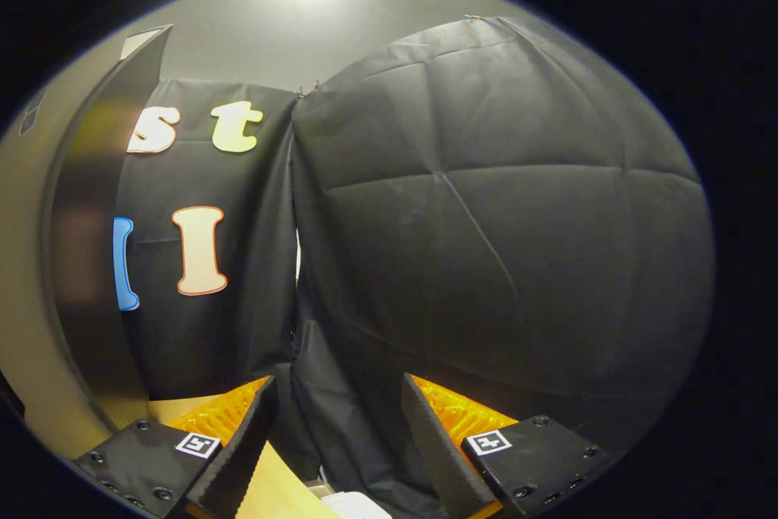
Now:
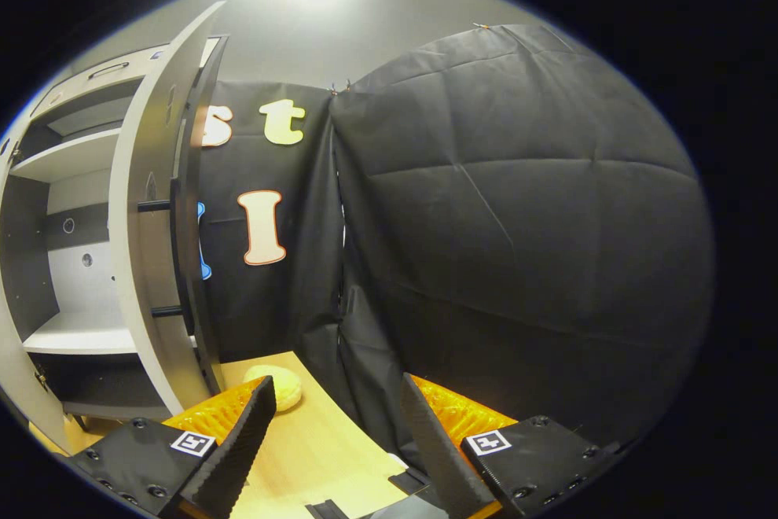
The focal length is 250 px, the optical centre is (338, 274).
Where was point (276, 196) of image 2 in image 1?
[217, 214]
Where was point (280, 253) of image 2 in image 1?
[221, 282]
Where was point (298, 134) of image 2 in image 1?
[251, 140]
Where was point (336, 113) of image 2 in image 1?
[298, 117]
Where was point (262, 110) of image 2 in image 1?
[214, 112]
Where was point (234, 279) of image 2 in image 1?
[166, 311]
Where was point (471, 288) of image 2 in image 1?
[451, 341]
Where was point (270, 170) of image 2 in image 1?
[214, 182]
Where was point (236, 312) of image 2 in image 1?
[173, 348]
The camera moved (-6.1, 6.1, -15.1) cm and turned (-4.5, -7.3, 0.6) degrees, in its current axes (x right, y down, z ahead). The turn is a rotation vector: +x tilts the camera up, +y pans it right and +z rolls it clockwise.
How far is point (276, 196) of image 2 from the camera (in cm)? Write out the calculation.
Match in image 1: (217, 214)
Lens distortion: too large to triangulate
Depth ~ 92.2 cm
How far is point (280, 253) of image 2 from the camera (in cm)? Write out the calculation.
Match in image 1: (221, 282)
Lens distortion: too large to triangulate
Depth ~ 97.9 cm
